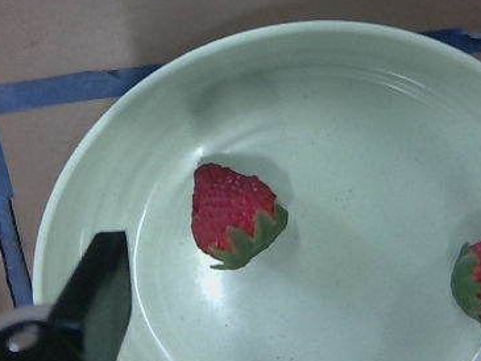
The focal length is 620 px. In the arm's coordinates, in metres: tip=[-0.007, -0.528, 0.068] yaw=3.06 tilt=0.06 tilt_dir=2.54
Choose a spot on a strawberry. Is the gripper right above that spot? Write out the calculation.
Strawberry: pixel (237, 218)
Going straight down, the gripper lands at: (294, 162)
Error right in the image ≈ -0.019 m
Error up in the image ≈ -0.010 m
Image right, in the arm's axes = (cos(yaw), sin(yaw)) = (cos(3.06), sin(3.06)) = (-0.997, 0.082)
Image up, in the arm's axes = (-sin(yaw), cos(yaw)) = (-0.082, -0.997)
Move = error right × image right + error up × image up = -0.019 × (-0.997, 0.082) + (-0.010) × (-0.082, -0.997) = (0.020, 0.008) m
Goal = tip + move = (-0.007, -0.528) + (0.020, 0.008) = (0.013, -0.520) m
Length of the move = √(0.020² + 0.008²) = 0.022 m
Lined up (within 0.02 m)? 0.022 ≥ 0.02, so no
